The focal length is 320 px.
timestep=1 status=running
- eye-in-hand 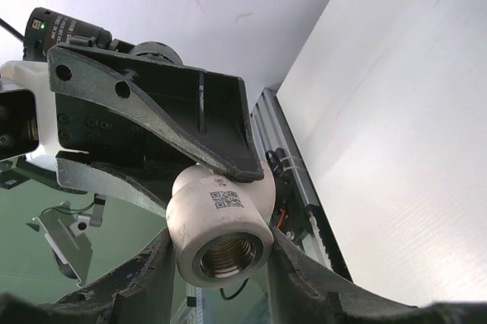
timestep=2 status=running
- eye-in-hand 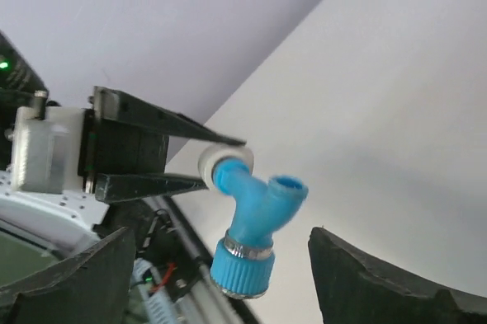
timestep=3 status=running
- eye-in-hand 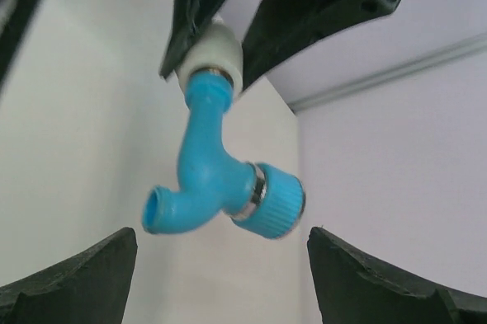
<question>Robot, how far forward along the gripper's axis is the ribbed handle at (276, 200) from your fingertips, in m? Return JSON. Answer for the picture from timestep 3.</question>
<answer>{"result_m": 0.023}</answer>
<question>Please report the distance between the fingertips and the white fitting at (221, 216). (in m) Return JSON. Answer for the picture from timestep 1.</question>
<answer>{"result_m": 0.040}</answer>
